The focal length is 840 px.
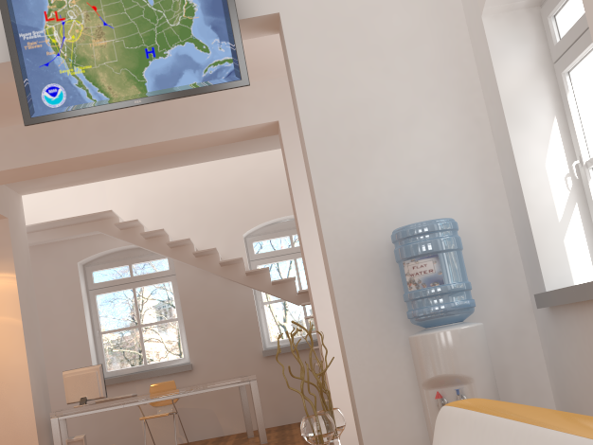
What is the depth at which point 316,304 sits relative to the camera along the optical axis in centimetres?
739

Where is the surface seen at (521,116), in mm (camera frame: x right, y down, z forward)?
(1274, -600, 4834)

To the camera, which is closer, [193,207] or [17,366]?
[17,366]

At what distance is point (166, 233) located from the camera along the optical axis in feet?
34.7

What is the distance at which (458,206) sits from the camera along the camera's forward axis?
5056 mm

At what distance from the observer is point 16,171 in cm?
764

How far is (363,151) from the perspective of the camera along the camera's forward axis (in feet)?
16.7

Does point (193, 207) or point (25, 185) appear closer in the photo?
point (25, 185)

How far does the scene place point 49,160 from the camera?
7536 millimetres

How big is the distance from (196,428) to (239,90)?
5232 mm

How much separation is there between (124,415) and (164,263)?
308 centimetres

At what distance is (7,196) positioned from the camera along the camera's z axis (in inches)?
378

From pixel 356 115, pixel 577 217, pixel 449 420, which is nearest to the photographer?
pixel 449 420

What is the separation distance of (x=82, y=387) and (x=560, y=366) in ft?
19.9

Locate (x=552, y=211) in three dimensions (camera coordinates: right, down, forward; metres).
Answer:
(1.42, -0.06, 4.75)

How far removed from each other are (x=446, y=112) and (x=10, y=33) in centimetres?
266

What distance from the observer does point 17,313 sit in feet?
30.6

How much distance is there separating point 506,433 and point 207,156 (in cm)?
815

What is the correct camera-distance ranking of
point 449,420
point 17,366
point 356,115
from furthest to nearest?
point 17,366
point 356,115
point 449,420

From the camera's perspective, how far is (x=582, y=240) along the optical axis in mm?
4731

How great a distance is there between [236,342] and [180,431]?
1.38 meters

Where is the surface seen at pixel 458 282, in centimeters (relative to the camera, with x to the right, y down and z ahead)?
(87, 32, 458)

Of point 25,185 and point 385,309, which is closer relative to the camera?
point 385,309
